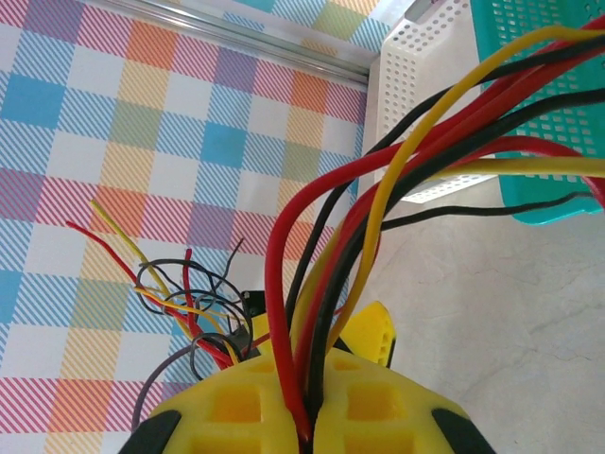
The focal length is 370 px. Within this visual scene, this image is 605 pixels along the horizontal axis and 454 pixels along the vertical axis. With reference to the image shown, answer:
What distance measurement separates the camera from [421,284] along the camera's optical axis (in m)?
0.563

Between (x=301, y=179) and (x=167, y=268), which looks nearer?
(x=167, y=268)

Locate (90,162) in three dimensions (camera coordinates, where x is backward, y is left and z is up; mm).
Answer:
(-693, 390, 124)

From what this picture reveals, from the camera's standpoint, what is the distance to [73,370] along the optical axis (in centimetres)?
64.8

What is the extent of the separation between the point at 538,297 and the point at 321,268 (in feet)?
1.319

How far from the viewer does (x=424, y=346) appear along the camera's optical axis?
53.2 centimetres

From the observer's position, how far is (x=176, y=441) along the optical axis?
0.056 m

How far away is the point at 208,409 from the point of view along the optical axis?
0.214 ft

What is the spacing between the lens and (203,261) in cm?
74.2

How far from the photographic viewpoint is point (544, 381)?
1.193ft

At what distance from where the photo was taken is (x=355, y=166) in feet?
0.232

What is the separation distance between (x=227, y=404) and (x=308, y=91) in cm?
87.2

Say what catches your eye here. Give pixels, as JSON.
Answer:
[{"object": "wires", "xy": [326, 285]}]

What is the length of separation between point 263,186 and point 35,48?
0.494 metres

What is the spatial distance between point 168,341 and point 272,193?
364 millimetres

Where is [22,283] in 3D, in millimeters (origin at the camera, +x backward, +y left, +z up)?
(-637, 478, -95)

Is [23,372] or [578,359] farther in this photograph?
[23,372]
